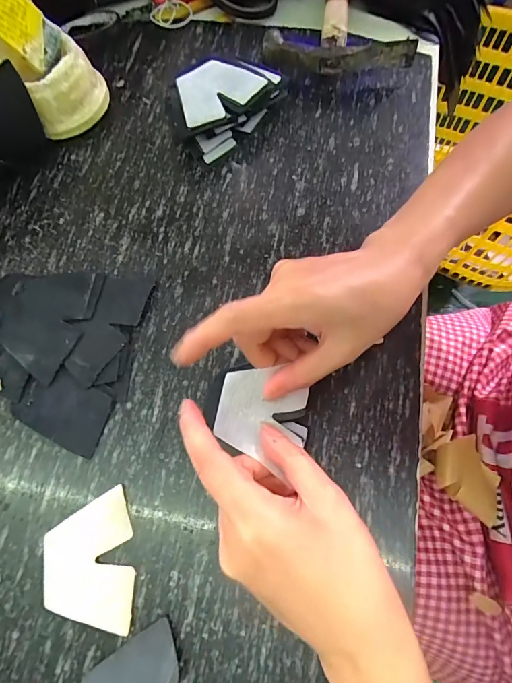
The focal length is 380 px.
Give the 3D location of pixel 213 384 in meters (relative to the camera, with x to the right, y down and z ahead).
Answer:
(-0.032, 0.032, 0.283)

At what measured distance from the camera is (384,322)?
222 mm

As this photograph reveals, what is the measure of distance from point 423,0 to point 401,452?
468mm

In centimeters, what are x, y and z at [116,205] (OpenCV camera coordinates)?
(-12.5, -12.2, 34.0)

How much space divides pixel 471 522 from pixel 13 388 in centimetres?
39.1

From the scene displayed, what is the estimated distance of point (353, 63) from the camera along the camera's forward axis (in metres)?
0.361

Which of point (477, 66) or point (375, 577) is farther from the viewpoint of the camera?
point (477, 66)

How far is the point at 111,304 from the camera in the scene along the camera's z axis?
297 millimetres

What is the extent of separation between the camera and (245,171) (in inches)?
13.61

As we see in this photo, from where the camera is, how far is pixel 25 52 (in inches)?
12.75

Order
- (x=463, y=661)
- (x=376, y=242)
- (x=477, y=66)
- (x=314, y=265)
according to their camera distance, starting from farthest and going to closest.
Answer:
(x=477, y=66)
(x=463, y=661)
(x=376, y=242)
(x=314, y=265)

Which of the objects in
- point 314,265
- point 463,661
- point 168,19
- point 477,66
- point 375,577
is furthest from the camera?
point 477,66

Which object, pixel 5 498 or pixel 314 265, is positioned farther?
pixel 5 498

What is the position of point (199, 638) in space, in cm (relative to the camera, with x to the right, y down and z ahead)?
(-3.5, 18.1, 23.0)

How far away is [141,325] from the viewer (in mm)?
301

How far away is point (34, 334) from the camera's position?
28.8 cm

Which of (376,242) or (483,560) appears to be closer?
(376,242)

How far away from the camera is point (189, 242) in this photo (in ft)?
1.062

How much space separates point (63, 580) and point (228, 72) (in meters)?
0.415

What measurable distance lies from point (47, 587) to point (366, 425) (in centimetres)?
23.4

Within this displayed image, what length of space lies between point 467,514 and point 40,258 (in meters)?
0.434

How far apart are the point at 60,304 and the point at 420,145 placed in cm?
34.4

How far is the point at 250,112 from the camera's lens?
0.345m
